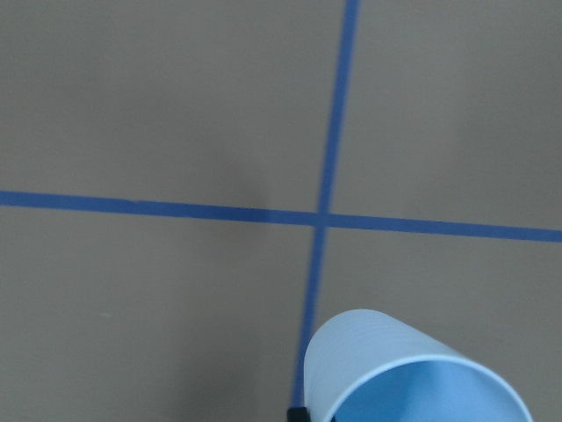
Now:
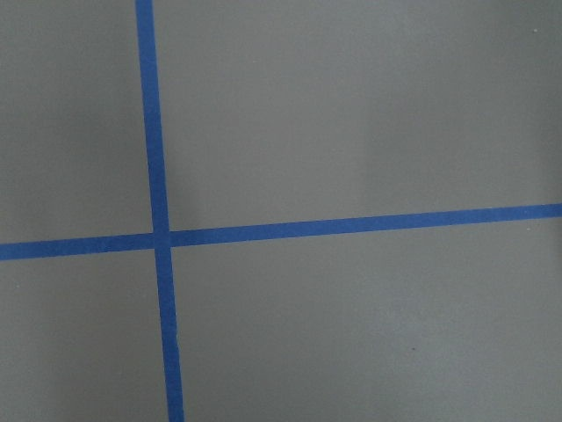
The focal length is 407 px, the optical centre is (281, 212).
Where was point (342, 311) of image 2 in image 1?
[440, 302]
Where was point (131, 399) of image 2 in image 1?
[256, 348]
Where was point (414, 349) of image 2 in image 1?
[491, 342]
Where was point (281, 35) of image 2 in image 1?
[440, 54]
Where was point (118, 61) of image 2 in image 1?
[300, 56]
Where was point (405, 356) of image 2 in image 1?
[483, 347]
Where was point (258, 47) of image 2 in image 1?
[418, 62]
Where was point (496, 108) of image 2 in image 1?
out of view
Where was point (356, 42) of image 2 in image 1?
[501, 70]
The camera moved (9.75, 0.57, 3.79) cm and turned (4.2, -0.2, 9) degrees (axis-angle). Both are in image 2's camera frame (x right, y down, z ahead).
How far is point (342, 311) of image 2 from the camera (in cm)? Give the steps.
Match in image 1: (440, 302)
Lens distortion: small
Corrected for the turn = (440, 302) rotated by (-4.2, 0.2, -9) degrees = (459, 307)
Disparity in x = 459 − 342 = 117 px
Pixels from centre = 459 − 281 = 178 px
Depth = (focal length × move right − pixels from centre × move ahead) ÷ disparity = (407 × 9.75 − 178 × 3.79) ÷ 117 = (3968.25 − 674.62) ÷ 117 = 3293.63 ÷ 117 = 28.2 cm
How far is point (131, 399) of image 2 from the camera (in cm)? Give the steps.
Match in image 1: (256, 348)
Lens distortion: small
Corrected for the turn = (256, 348) rotated by (-4.2, 0.2, -9) degrees = (281, 384)
Disparity in x = 281 − 131 = 150 px
Pixels from centre = 281 − 281 = 0 px
Depth = (focal length × move right − pixels from centre × move ahead) ÷ disparity = (407 × 9.75 − 0 × 3.79) ÷ 150 = (3968.25 − 0) ÷ 150 = 3968.25 ÷ 150 = 26.5 cm
